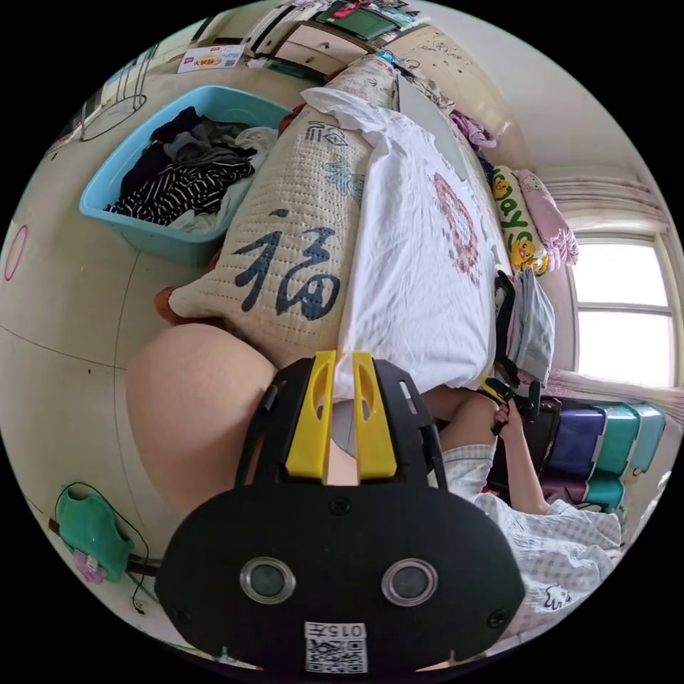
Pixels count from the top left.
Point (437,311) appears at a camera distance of 0.325 metres.
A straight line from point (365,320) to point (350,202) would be 0.158 metres long.
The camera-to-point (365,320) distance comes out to 0.225 metres.
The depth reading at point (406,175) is 0.295 metres.
